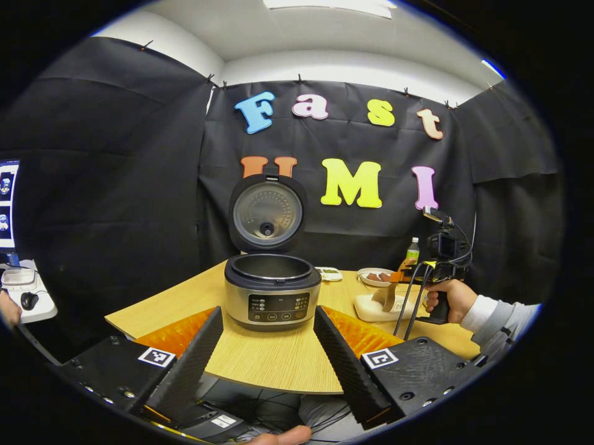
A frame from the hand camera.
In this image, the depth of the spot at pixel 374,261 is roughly 105.0cm.
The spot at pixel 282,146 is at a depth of 109.4cm.
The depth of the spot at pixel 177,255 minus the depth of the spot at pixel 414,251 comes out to 15.0cm.
